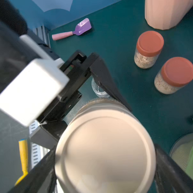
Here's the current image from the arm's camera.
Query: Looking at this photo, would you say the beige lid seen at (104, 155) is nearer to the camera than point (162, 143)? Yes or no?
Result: Yes
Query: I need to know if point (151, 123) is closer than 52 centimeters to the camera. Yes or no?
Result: Yes
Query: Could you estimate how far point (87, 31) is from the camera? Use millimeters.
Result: 545 millimeters
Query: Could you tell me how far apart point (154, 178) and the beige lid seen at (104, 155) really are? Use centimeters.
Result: 4.6 centimeters
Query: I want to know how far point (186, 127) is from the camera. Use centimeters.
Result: 35.3 centimeters
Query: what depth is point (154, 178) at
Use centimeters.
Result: 8.9 centimeters
